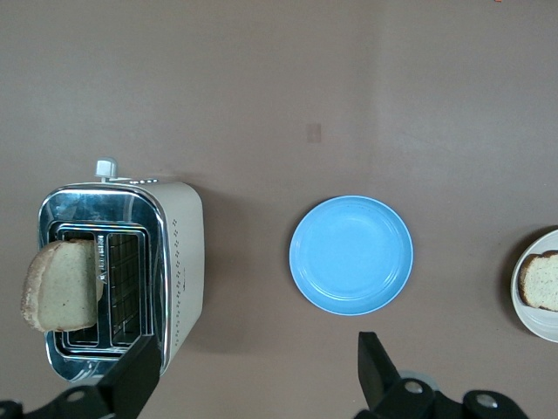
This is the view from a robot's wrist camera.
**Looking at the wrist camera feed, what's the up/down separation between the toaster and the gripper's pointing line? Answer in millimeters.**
up by 30

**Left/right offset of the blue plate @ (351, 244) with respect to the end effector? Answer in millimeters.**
right by 125

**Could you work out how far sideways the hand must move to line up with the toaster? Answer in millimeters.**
left by 145

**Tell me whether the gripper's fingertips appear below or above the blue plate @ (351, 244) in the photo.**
below

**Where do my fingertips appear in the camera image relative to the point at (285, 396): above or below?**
above

